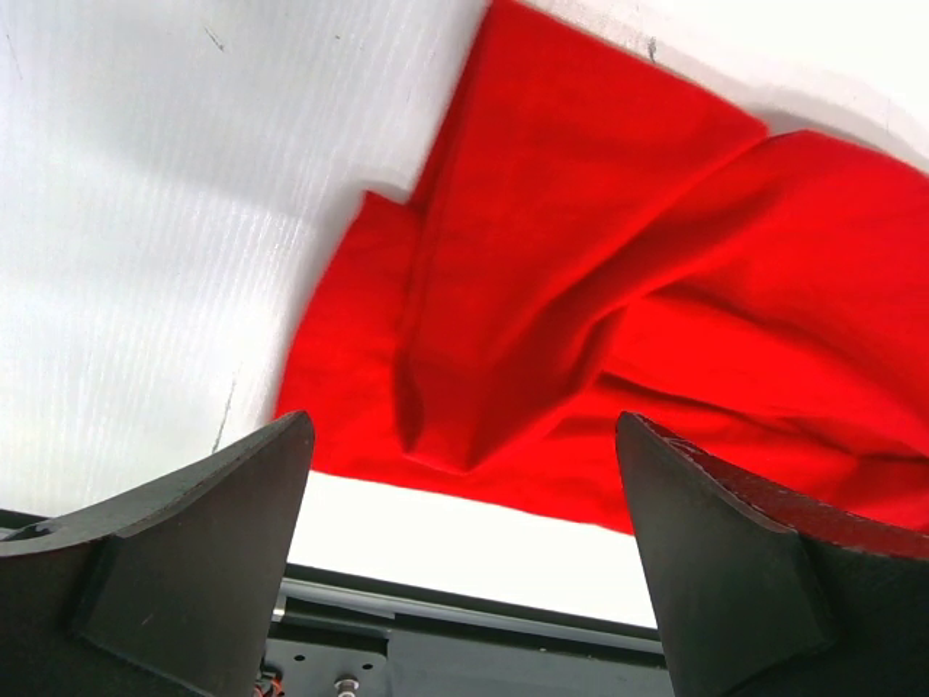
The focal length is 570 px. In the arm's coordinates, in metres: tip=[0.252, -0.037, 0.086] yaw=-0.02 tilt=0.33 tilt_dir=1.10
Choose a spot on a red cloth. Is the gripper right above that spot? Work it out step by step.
Red cloth: at (607, 247)
Spot straight below the gripper: (436, 300)
Offset right in the image ≈ 0.063 m
Offset up in the image ≈ 0.017 m
Image right, in the arm's axes = (cos(yaw), sin(yaw)) = (cos(-0.02), sin(-0.02)) = (1.000, -0.020)
Image up, in the arm's axes = (-sin(yaw), cos(yaw)) = (0.020, 1.000)
Move = offset right * image right + offset up * image up = 0.063 * (1.000, -0.020) + 0.017 * (0.020, 1.000) = (0.063, 0.016) m
New position = tip + move = (0.252, -0.037) + (0.063, 0.016) = (0.315, -0.021) m
Length of the move = sqrt(0.063^2 + 0.016^2) = 0.065 m
Lined up (within 0.02 m)? 0.065 >= 0.02, so no
